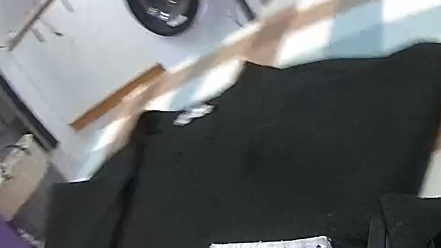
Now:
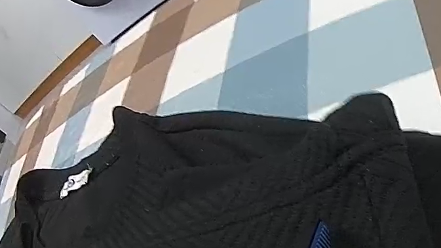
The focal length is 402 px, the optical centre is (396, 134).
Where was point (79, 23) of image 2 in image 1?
[148, 51]
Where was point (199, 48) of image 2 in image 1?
[305, 35]
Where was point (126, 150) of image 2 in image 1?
[252, 83]
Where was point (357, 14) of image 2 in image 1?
[412, 14]
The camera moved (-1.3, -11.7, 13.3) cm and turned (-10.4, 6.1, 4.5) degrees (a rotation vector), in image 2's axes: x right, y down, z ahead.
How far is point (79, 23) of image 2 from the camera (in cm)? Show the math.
Match in image 1: (148, 51)
Lens distortion: too large to triangulate
Estimated depth ~ 157.2 cm
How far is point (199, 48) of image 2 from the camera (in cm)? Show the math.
Match in image 1: (305, 35)
Lens distortion: too large to triangulate
Estimated depth ~ 27.6 cm
